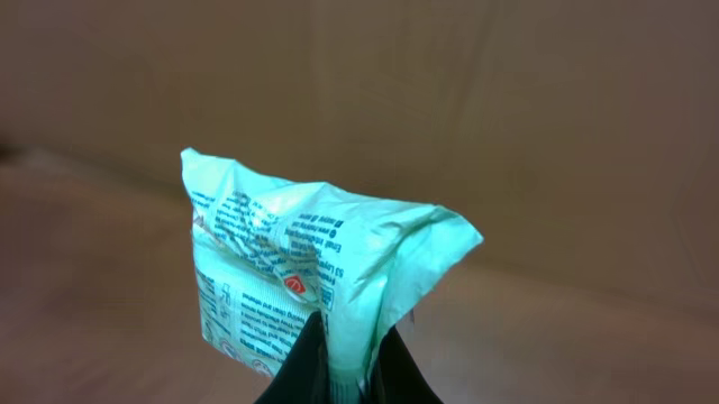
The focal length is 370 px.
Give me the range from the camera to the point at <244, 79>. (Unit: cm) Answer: Maybe 40.8cm.
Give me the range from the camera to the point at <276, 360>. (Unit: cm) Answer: Maybe 10.7cm.
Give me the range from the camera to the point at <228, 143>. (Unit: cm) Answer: Maybe 50.6cm.
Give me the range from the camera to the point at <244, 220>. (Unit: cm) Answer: Maybe 10.5cm.
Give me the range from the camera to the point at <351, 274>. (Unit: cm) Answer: Maybe 7.9cm.
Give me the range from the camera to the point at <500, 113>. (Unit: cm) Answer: Maybe 35.8cm.
